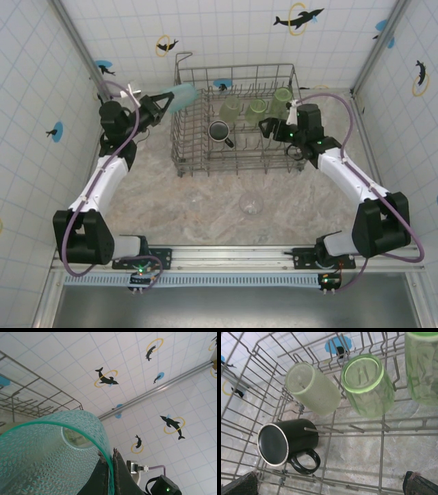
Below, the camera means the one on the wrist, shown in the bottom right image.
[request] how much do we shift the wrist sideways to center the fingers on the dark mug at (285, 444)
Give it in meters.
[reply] I'd say 0.076 m left.
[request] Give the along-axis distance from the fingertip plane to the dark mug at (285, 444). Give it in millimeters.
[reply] About 147 mm.
